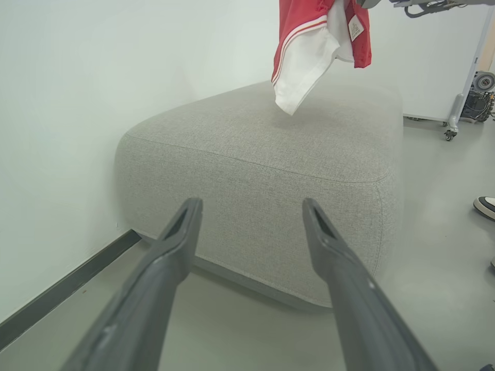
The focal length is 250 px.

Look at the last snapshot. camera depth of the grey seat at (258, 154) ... 393 mm.
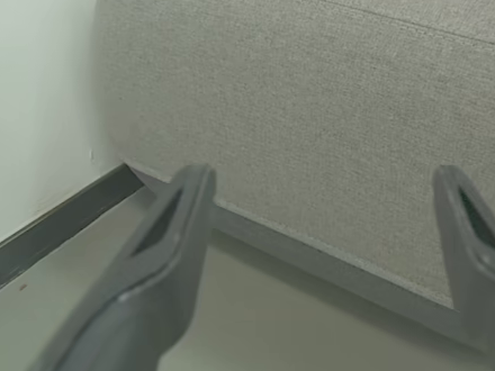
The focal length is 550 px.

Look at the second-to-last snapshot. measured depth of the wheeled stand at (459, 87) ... 1470 mm.
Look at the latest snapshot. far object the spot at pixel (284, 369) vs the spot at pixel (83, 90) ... The spot at pixel (83, 90).
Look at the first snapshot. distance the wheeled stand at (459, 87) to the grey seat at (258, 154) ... 1749 mm.
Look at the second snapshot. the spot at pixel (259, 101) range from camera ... 450 mm.
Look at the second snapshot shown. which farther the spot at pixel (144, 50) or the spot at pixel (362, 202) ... The spot at pixel (144, 50).
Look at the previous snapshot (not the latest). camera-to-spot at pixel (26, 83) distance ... 398 mm.
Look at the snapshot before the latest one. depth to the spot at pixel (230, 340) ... 459 mm.
